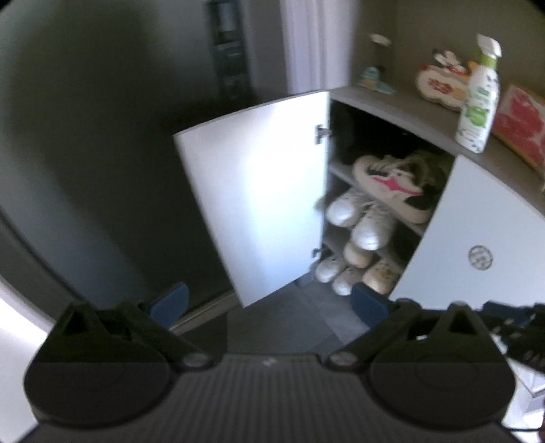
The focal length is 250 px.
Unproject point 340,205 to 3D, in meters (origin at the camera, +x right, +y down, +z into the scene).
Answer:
(0.203, -0.068, 0.741)

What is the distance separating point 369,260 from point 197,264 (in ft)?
2.14

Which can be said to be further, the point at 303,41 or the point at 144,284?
the point at 144,284

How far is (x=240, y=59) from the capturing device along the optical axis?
1.908ft

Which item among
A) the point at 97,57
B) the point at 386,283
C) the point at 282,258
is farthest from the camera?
the point at 282,258

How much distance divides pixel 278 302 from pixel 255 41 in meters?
1.07

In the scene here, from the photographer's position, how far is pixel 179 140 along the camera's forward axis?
460 mm

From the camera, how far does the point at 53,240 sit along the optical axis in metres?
0.57

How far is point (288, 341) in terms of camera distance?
3.440ft

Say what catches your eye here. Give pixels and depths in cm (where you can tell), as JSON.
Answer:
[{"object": "shoe cabinet", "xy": [477, 218]}, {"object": "green collar", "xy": [488, 61]}, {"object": "cartoon welcome plaque", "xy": [439, 85], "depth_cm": 47.4}]

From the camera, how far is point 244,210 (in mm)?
677

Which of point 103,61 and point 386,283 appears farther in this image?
point 386,283

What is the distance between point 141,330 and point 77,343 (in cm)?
2.4

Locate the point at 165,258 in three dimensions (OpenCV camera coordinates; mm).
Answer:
(-391, 112, 873)

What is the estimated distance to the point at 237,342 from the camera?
1.06 m

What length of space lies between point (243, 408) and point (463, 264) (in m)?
0.60

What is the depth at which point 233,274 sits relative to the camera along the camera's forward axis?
0.83 metres

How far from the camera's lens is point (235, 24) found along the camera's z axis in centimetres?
50.5
